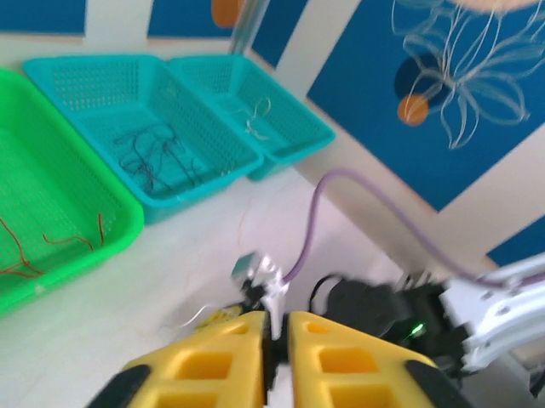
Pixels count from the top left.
- depth of the point at (x=186, y=174): 64.6 cm
- Euclidean distance the point at (x=434, y=352) to the point at (x=371, y=30): 62.8 cm
- the point at (x=71, y=96) distance to camera: 60.4 cm
- shallower of the point at (x=434, y=352) and the point at (x=480, y=48): The point at (x=434, y=352)
- the point at (x=371, y=30) depth from viewpoint: 69.0 cm
- foreground pick, the point at (x=130, y=371) vs the point at (x=355, y=321): The point at (x=130, y=371)
